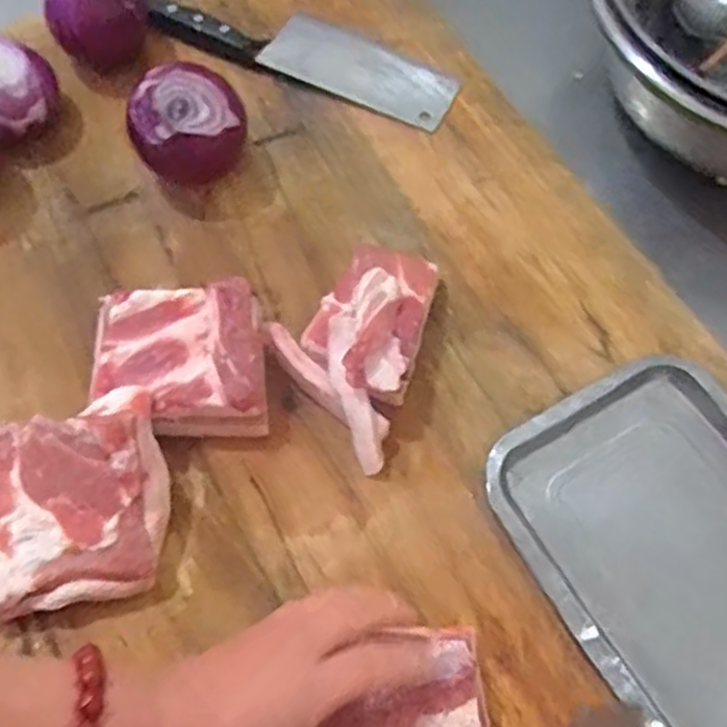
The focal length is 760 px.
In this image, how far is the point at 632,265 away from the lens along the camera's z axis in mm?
607

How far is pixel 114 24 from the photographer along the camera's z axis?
65.3 centimetres

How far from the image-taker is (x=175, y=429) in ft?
1.714

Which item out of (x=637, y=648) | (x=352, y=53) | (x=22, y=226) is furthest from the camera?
(x=352, y=53)

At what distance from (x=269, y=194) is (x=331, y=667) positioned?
40.1 cm

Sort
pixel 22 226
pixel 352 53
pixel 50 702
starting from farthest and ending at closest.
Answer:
pixel 352 53 > pixel 22 226 > pixel 50 702

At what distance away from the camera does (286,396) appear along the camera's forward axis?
1.889 ft

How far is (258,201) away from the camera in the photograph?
2.094 ft

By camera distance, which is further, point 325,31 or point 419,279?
point 325,31

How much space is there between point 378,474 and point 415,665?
0.162m

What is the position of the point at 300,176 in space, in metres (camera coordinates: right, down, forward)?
(-0.054, -0.160, 0.650)

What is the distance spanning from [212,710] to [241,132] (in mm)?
424

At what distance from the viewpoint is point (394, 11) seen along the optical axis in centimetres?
73.3

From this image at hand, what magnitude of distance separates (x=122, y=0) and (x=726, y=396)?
22.73 inches

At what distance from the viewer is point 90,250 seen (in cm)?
61.8

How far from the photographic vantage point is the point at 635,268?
0.605m

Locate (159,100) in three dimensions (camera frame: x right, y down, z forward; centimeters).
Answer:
(-15.5, -20.0, 57.9)

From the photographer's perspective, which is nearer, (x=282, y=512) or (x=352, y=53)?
(x=282, y=512)

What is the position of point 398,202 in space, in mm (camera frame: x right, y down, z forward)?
(29, -135, 639)

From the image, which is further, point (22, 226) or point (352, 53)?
point (352, 53)

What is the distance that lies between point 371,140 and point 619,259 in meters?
0.233

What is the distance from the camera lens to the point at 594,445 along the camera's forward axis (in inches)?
21.24

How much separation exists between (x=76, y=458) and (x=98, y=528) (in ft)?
0.147
